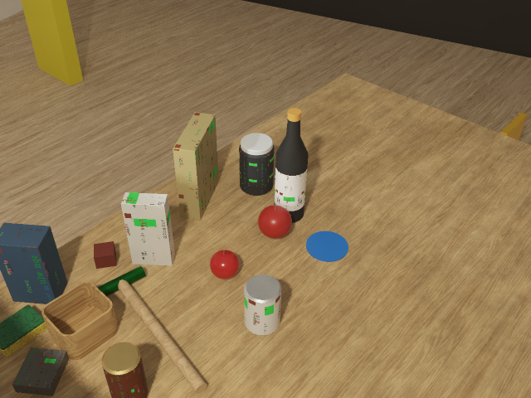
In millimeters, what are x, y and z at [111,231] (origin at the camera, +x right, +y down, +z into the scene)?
(-377, 80, 1401)

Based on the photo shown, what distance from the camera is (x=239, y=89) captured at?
3.279m

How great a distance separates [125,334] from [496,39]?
3324 millimetres

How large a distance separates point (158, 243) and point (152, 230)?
0.126 feet

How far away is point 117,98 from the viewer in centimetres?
318.1

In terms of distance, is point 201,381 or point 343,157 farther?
point 343,157

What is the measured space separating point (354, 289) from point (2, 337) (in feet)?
2.407

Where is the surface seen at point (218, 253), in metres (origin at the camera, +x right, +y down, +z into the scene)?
(-0.104, 0.120, 1.268)

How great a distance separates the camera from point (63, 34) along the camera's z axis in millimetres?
3093

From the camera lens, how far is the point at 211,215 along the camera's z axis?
1.451 metres

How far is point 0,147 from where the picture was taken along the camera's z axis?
2.806 meters

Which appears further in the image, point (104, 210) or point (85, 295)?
point (104, 210)

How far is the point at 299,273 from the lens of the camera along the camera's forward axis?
1.305 m

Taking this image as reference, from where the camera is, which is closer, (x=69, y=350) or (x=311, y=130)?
(x=69, y=350)

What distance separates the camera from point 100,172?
2.660m

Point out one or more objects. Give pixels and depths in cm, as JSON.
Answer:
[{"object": "coaster", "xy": [327, 246], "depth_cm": 136.6}]

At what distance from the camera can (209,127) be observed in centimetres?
138.5

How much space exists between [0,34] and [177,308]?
3289 mm
